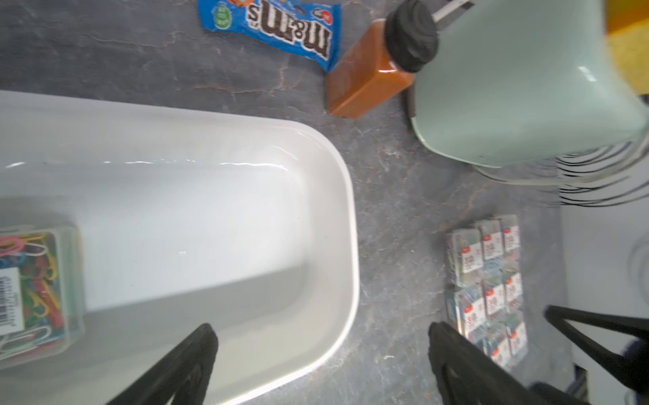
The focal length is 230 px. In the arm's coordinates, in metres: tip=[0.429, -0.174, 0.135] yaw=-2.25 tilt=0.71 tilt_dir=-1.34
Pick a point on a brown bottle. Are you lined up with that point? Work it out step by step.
Brown bottle: pixel (395, 47)
Going straight down, the gripper lands at: (258, 273)
Gap right in the image ≈ 0.071 m
Gap up in the image ≈ 0.159 m
Image right, in the arm's axes = (cos(yaw), sin(yaw)) = (cos(-2.25), sin(-2.25)) = (-0.628, -0.778)
Image up, in the arm's axes = (-sin(yaw), cos(yaw)) = (0.778, -0.628)
Move = gap right × image right + gap up × image up = 0.071 × (-0.628, -0.778) + 0.159 × (0.778, -0.628) = (0.079, -0.155) m
New position = tip + move = (0.429, -0.174) + (0.079, -0.155) = (0.508, -0.329) m
Length of the move = √(0.079² + (-0.155)²) = 0.174 m
Lined up (within 0.02 m)? 0.174 ≥ 0.02, so no
